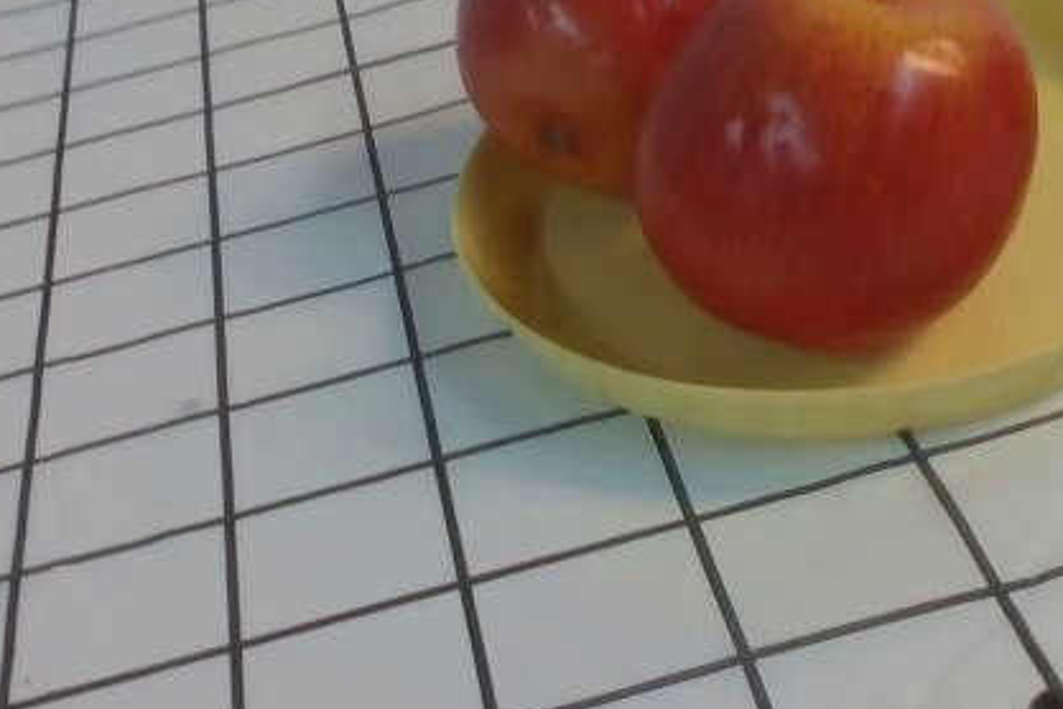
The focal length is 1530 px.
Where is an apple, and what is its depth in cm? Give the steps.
Position in the image: (842, 128)
Edges: (660, 84), (1020, 204)
Apparent span = sqrt((1020 - 660)^2 + (204 - 84)^2) = 379 px
True span ≈ 7.5 cm
Distance from the camera = focal length * true span / apparent span = 1530 * 7.5 / 379 = 30.3 cm
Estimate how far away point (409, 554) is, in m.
0.322
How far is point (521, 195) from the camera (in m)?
0.395
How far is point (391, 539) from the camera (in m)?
0.326
